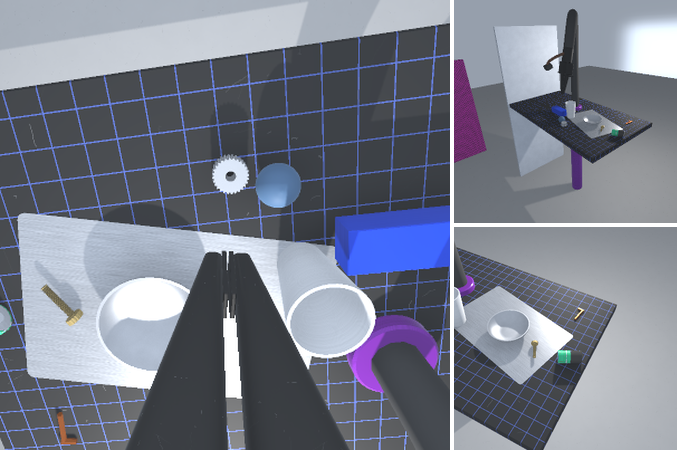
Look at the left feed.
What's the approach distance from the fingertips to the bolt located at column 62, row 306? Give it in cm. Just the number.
15.5
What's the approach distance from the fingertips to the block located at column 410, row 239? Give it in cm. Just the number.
15.1
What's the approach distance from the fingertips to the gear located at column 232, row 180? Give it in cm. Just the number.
17.9
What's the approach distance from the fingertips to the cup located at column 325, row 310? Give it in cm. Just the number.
12.6
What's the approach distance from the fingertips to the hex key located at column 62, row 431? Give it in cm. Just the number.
12.6
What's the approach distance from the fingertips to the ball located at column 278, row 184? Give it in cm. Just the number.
15.8
